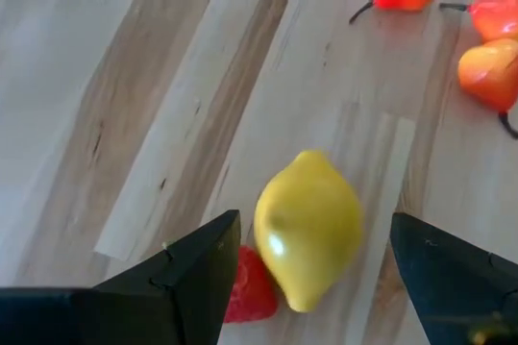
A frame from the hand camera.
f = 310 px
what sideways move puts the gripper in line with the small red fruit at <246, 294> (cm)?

Left 2.6 centimeters.

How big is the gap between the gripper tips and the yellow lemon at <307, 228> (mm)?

About 3 millimeters.

